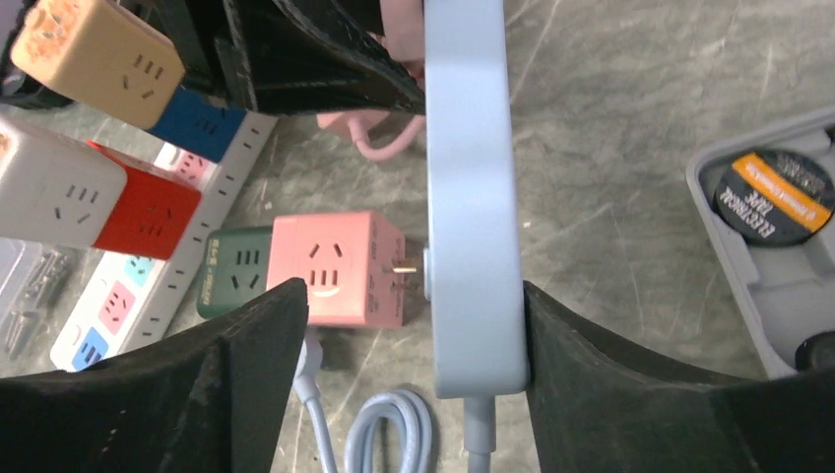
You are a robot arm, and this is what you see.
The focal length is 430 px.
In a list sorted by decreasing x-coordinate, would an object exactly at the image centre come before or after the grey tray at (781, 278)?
after
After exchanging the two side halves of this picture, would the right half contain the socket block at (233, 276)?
yes
